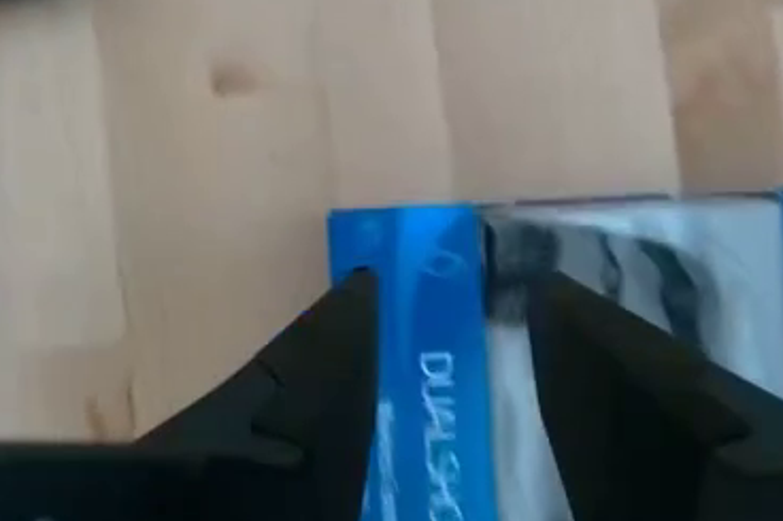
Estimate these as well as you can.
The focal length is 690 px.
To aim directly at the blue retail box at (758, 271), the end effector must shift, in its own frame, down.
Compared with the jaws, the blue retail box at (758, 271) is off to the right.
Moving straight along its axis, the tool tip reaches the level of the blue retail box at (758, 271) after 0.093 m.
